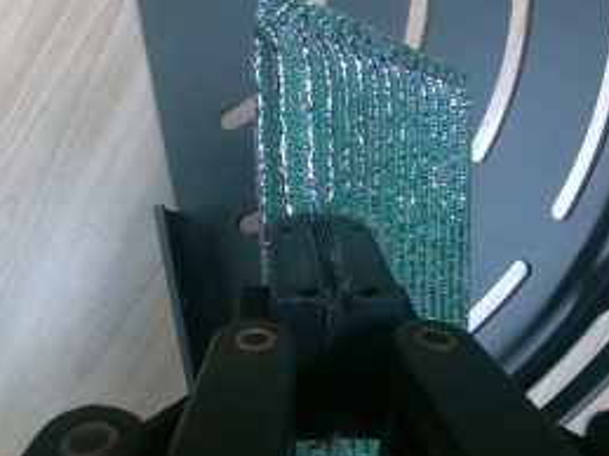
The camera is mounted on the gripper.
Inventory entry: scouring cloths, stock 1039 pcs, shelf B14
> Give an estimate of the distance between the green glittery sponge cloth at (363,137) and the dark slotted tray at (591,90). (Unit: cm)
about 12.2 cm
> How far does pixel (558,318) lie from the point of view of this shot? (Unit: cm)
about 20.7 cm
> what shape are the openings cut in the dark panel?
Elongated, rounded-end slots
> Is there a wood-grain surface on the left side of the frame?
Yes, light wood grain
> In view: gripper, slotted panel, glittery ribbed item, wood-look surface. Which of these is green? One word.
Item
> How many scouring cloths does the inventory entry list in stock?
The entry lists 1039 pcs in stock.
